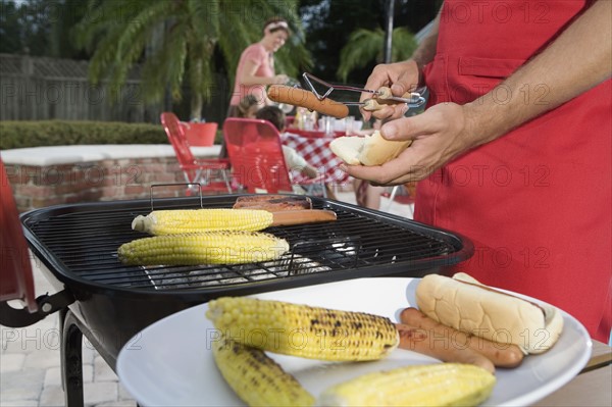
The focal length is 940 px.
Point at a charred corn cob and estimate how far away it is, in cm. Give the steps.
Pixel: (304, 329)
Endpoints: (206, 315), (398, 342)
Apparent size = sqrt((398 - 206)^2 + (342 - 315)^2) = 194 px
Physical size ≈ 17.2 cm
Distance from the camera = focal length * physical size / apparent size = 940 * 17.2 / 194 = 83.3 cm
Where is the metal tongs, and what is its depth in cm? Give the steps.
Pixel: (369, 102)
Endpoints: (304, 81), (424, 102)
Apparent size = sqrt((424 - 304)^2 + (102 - 81)^2) = 122 px
Physical size ≈ 15.9 cm
Distance from the camera = focal length * physical size / apparent size = 940 * 15.9 / 122 = 122.5 cm
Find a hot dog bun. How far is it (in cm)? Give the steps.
Pixel: (489, 312)
Endpoints: (416, 289), (559, 335)
Apparent size = sqrt((559 - 416)^2 + (335 - 289)^2) = 150 px
Physical size ≈ 14.2 cm
Distance from the camera = focal length * physical size / apparent size = 940 * 14.2 / 150 = 89.0 cm
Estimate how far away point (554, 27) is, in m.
1.210
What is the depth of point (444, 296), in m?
0.915
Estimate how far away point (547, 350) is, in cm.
85.7
